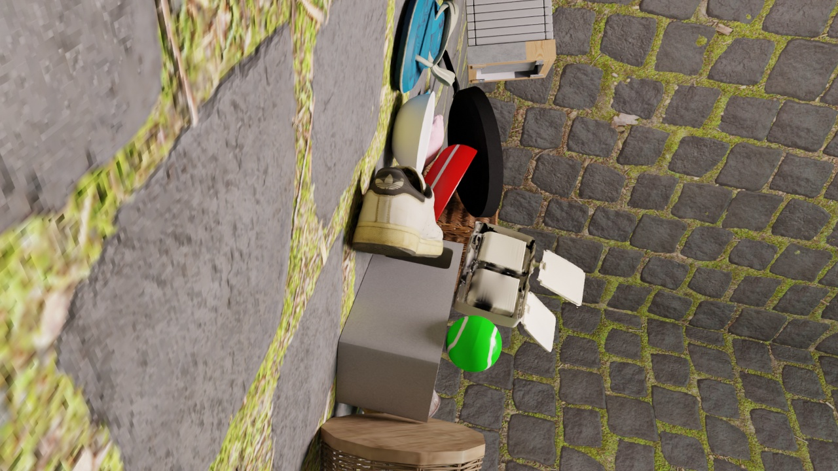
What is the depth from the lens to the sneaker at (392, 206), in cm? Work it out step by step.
Edges: (352, 237), (443, 237)
Physical span across the line of sight ≈ 10.6 cm
Span in pixels = 443 - 352 = 91 px
Focal length ≈ 600 px
Depth = focal length * physical span / span in pixels = 600 * 10.6 / 91 = 69.9 cm
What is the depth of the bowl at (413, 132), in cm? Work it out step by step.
Edges: (433, 91), (417, 172)
Physical span across the line of sight ≈ 10.4 cm
Span in pixels = sqrt((433 - 417)^2 + (172 - 91)^2) = 83 px
Depth = focal length * physical span / span in pixels = 600 * 10.4 / 83 = 75.2 cm
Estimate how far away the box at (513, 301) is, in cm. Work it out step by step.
Edges: (466, 254), (581, 304)
Physical span across the line of sight ≈ 17.7 cm
Span in pixels = sqrt((581 - 466)^2 + (304 - 254)^2) = 125 px
Depth = focal length * physical span / span in pixels = 600 * 17.7 / 125 = 85.0 cm
